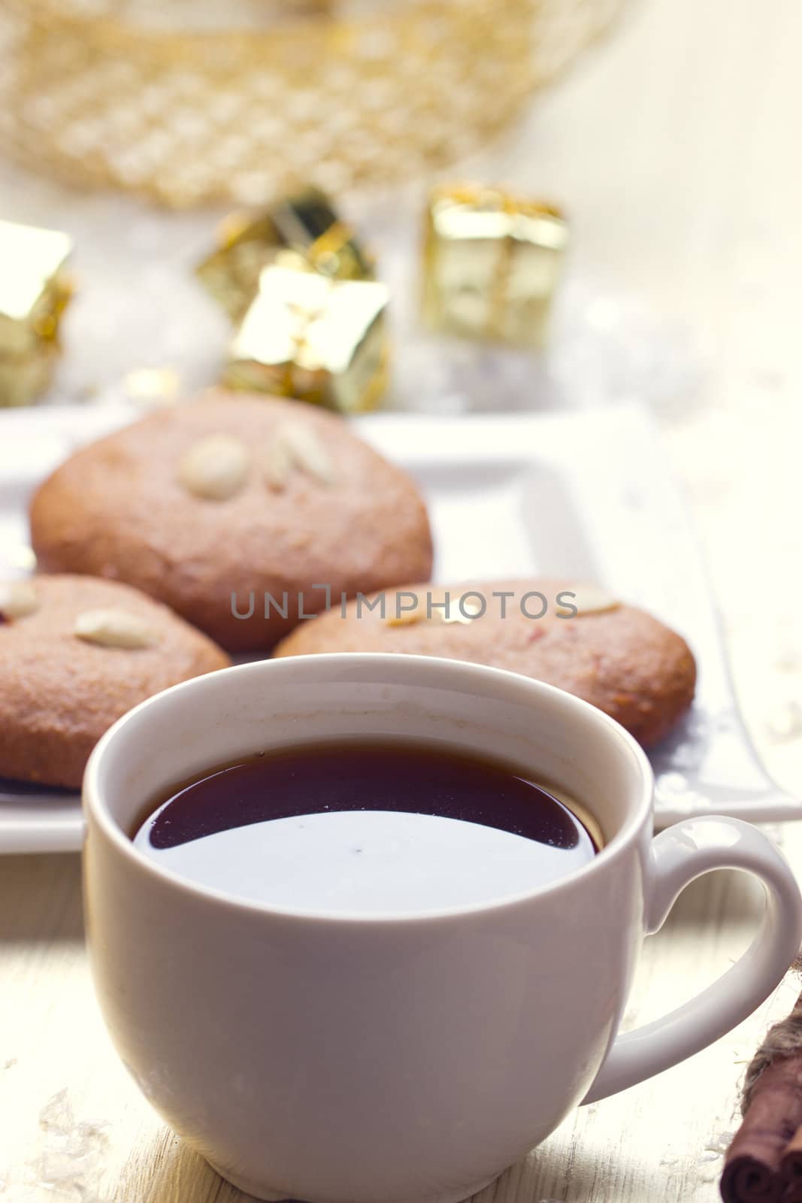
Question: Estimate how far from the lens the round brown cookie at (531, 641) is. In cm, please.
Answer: 37.8

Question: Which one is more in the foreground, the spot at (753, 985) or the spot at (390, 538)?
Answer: spot at (753, 985)

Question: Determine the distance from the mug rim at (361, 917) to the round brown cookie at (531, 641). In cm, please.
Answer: 12.3

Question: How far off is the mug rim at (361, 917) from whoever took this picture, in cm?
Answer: 26.2

